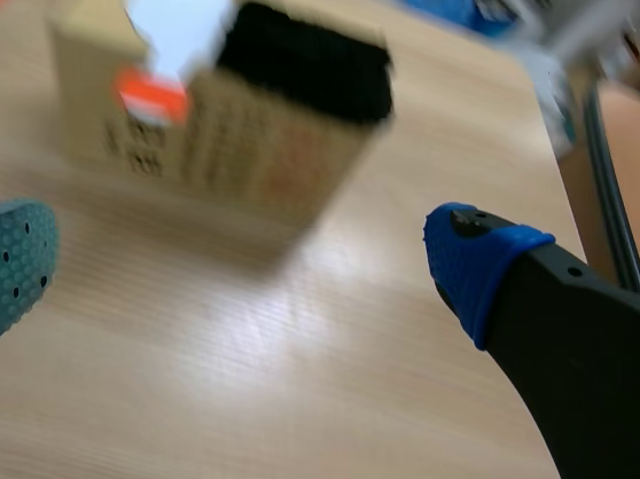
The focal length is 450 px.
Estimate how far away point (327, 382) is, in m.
0.265
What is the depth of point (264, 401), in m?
0.249
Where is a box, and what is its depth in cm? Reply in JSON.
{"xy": [258, 147], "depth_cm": 26.0}
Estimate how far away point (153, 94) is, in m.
0.199
